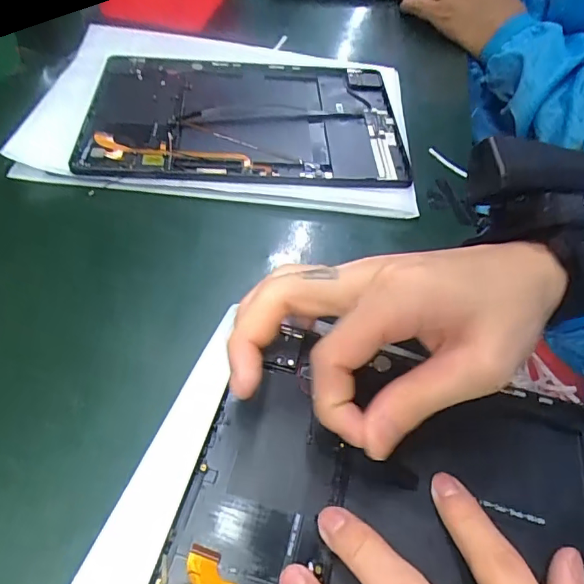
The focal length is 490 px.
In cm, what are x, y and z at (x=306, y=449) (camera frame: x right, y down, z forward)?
(0.7, 7.5, 23.1)

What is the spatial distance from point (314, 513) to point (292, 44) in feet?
1.934

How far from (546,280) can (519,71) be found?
0.364 metres

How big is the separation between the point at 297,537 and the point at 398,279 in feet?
0.386

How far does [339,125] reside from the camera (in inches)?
15.27

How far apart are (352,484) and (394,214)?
0.188m

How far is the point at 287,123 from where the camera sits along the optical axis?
1.255ft

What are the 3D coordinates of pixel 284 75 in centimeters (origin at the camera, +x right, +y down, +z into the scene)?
(-0.6, -18.5, 41.6)

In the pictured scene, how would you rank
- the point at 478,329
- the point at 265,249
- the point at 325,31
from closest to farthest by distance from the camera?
the point at 478,329, the point at 265,249, the point at 325,31

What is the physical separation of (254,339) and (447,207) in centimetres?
20.8

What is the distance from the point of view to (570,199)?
0.757ft

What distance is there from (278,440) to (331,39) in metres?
0.516

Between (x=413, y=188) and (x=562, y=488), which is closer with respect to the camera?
(x=562, y=488)

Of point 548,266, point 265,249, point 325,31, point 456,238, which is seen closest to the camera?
point 548,266

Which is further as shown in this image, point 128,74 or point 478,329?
point 128,74

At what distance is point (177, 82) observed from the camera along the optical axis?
15.63 inches

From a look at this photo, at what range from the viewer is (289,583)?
190 millimetres

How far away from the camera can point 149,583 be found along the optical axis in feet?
0.624

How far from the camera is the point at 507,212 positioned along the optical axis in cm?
23.5

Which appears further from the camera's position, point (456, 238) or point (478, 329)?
point (456, 238)

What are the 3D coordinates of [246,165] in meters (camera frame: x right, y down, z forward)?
(-0.032, -0.089, 0.343)

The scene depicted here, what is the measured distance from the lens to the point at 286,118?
385 mm

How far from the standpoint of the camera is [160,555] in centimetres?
19.6
